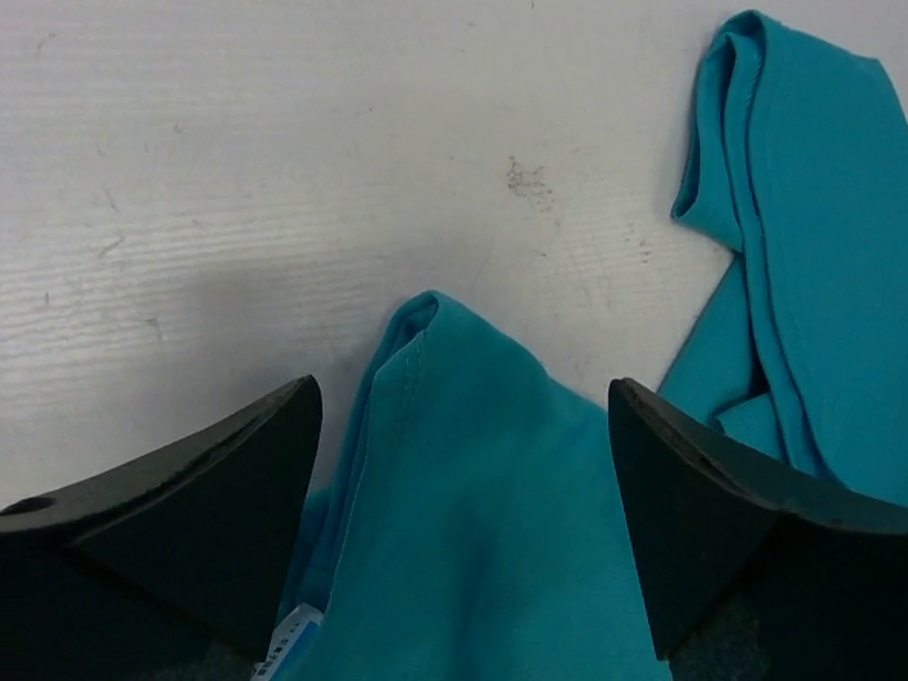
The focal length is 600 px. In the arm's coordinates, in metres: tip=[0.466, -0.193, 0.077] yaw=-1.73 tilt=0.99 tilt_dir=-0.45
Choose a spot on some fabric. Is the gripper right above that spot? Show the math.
Fabric: pixel (827, 358)
Going straight down, the gripper lands at: (428, 382)
Gap right in the image ≈ 0.177 m
Gap up in the image ≈ 0.007 m
Image right, in the arm's axes = (cos(yaw), sin(yaw)) = (cos(-1.73), sin(-1.73)) = (-0.159, -0.987)
Image up, in the arm's axes = (-sin(yaw), cos(yaw)) = (0.987, -0.159)
Move = gap right · image right + gap up · image up = 0.177 · (-0.159, -0.987) + 0.007 · (0.987, -0.159) = (-0.021, -0.176) m
Goal = tip + move = (0.466, -0.193) + (-0.021, -0.176) = (0.445, -0.369) m
Length of the move = √((-0.021)² + (-0.176)²) = 0.177 m
Lined up (within 0.02 m)? 0.177 ≥ 0.02, so no
